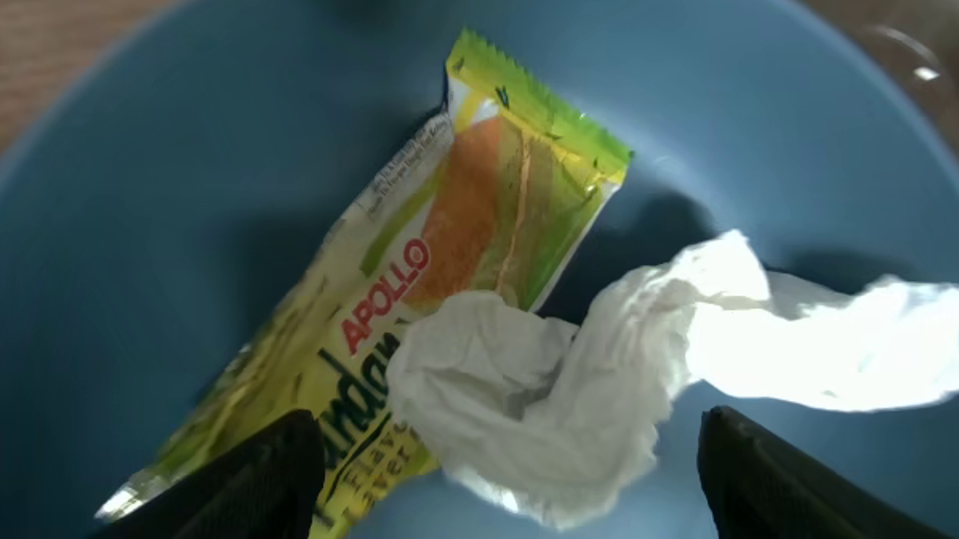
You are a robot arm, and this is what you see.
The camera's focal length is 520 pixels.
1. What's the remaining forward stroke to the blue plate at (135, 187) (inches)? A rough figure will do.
1 in
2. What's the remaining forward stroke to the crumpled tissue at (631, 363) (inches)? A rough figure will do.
1 in
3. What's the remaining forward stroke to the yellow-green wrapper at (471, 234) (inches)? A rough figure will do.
2 in
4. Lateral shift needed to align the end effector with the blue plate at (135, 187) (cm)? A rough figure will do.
Left 7 cm
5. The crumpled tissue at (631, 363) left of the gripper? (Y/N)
N
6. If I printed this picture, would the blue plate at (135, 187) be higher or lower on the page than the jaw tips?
Higher
